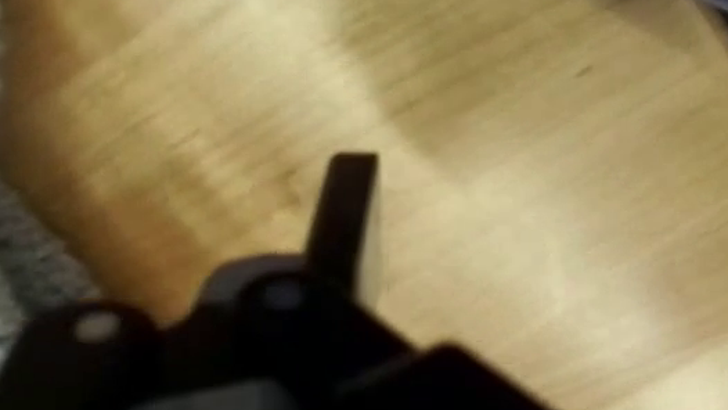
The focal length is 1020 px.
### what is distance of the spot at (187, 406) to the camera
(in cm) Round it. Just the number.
11

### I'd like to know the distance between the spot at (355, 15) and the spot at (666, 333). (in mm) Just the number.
103

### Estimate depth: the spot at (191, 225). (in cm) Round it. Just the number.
24

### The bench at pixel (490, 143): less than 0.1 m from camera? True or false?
False.

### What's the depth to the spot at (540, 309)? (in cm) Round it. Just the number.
24

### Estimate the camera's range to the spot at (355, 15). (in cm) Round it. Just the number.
22

